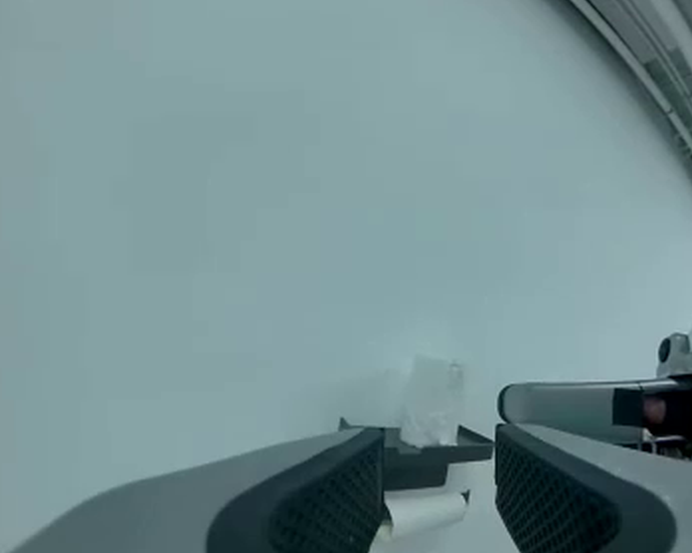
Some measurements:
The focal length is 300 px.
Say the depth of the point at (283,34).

I'd say 41.1cm.

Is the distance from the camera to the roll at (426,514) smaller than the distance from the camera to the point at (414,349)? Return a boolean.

True

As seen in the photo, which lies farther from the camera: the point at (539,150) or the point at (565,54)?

The point at (565,54) is the more distant one.

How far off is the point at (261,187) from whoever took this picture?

Somewhere near 37.7cm.

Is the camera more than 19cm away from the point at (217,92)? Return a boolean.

True

